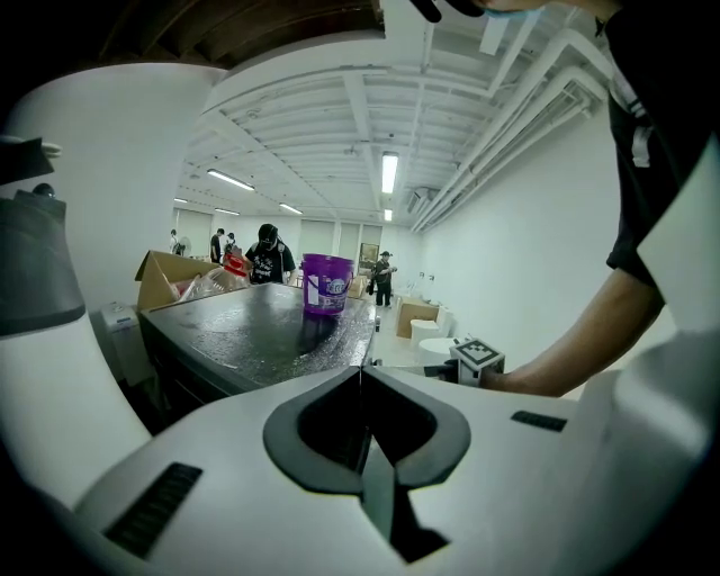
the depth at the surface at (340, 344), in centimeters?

Estimated at 34 cm.

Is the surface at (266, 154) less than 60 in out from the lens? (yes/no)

No.

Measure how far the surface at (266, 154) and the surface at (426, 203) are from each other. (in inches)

It comes to 123 in.

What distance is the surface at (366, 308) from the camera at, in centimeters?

It's roughly 61 cm from the lens.

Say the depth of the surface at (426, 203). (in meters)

Approximately 3.17 m.

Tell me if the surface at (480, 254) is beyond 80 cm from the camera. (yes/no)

Yes.

